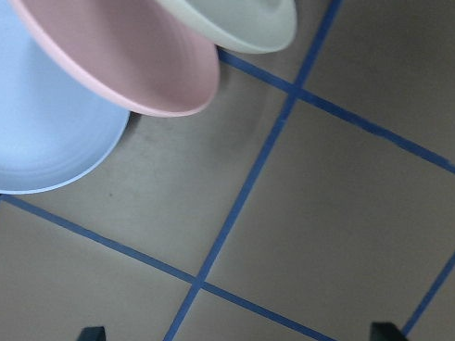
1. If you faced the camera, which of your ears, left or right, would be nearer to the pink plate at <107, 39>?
right
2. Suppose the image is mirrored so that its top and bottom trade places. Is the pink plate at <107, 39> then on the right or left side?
left
